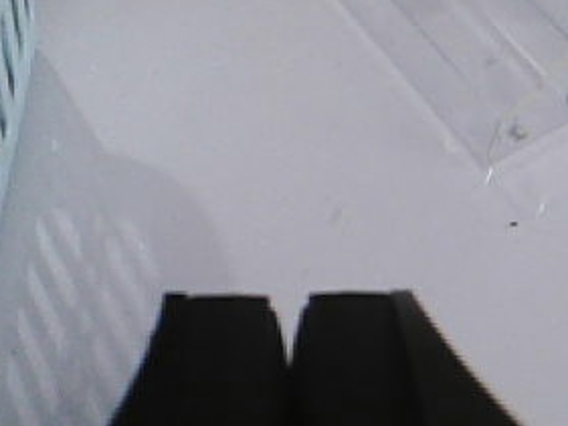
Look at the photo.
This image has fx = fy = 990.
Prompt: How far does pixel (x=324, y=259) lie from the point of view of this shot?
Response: ~0.390 m

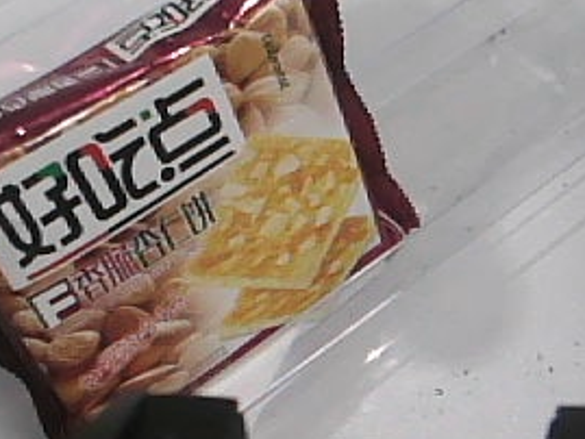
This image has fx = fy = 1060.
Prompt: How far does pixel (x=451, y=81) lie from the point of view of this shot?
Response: ~0.460 m

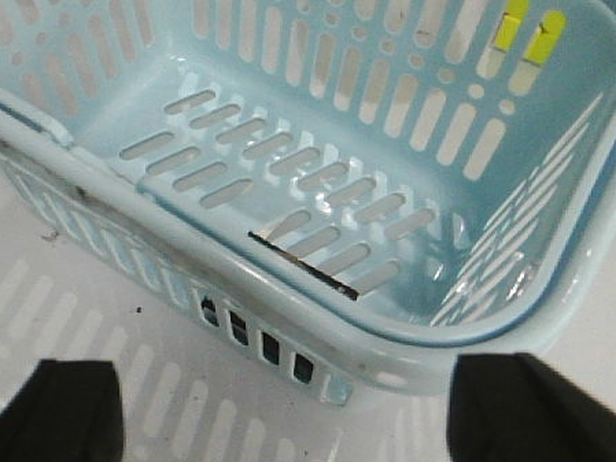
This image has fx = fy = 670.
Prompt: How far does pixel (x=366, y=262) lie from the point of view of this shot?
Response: ~0.420 m

